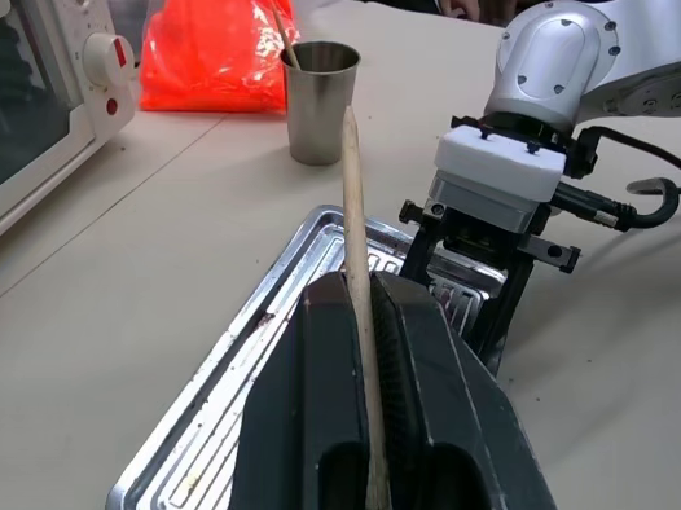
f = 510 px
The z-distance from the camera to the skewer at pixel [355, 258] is 9.8 cm.
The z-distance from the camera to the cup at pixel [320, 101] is 40.1 cm.
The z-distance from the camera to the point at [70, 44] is 35.5 cm.
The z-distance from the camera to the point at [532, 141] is 24.5 cm.
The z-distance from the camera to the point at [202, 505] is 22.4 cm.
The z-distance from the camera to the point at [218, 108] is 49.8 cm.
